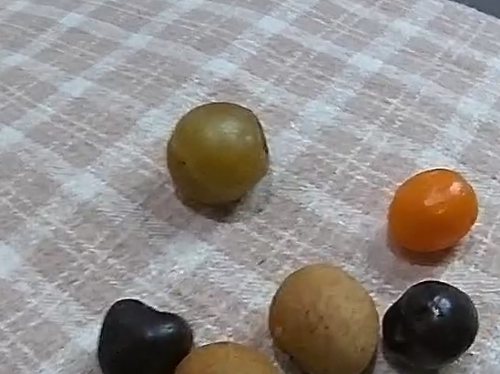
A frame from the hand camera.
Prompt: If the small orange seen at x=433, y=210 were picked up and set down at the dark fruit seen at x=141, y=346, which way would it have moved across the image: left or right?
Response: left

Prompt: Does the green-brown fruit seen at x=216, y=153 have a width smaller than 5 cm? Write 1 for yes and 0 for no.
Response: 1

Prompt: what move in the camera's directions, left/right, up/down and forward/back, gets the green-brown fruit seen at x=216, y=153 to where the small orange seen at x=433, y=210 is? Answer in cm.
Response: right by 6.2; down by 1.8; back by 1.4

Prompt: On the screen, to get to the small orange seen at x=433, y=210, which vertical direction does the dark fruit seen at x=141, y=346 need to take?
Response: up

